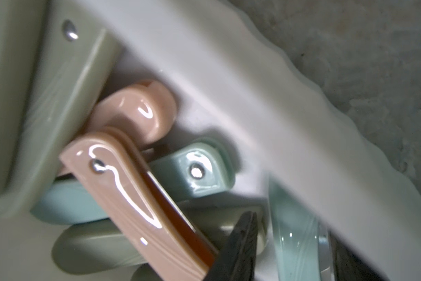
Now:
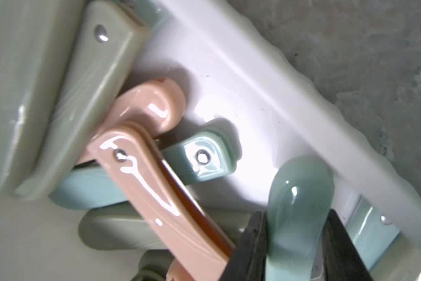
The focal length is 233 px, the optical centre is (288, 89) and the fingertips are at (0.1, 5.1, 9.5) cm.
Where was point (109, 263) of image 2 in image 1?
out of view
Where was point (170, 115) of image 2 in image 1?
[159, 123]
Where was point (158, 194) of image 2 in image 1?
[142, 209]
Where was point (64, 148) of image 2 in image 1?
[40, 160]
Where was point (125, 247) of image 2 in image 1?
[105, 267]
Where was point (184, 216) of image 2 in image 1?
[171, 233]
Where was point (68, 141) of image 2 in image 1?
[43, 153]
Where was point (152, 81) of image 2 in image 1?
[136, 84]
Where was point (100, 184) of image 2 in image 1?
[82, 198]
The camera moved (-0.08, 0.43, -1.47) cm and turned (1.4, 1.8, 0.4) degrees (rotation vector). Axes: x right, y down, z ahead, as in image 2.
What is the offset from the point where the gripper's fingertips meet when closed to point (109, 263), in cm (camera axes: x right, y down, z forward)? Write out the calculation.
Match in image 1: out of view, so can't triangulate
Depth by eye ~ 11.9 cm
Right of the camera ~ -9.2 cm
Down from the camera ~ 8.3 cm
Offset = (right, down, depth) - fingertips = (-9.2, 8.3, 11.9) - (0.1, 5.1, 9.5) = (-9.3, 3.2, 2.4) cm
Is that point where the fingertips would close? no
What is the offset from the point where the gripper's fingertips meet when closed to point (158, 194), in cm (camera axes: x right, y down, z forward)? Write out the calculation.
Match in image 1: (142, 209)
Lens distortion: small
With the camera's turn undone = (142, 209) rotated by (-1.4, -1.8, -0.4) degrees = (130, 220)
Shift in x = 130 - 158 = -28 px
Pixels from centre = 130 - 288 = -158 px
Depth = (focal length * move right - pixels from centre * move ahead) / shift = (233 * (-0.08) - (-158) * (-1.47)) / (-28) = (-18.64 - 232.26) / (-28) = -250.9 / (-28) = 9.0 cm
Right of the camera ~ -5.0 cm
Down from the camera ~ 3.8 cm
Offset = (right, down, depth) - fingertips = (-5.0, 3.8, 9.0) - (0.1, 5.1, 9.5) = (-5.1, -1.3, -0.5) cm
Is that point where the fingertips would close? no
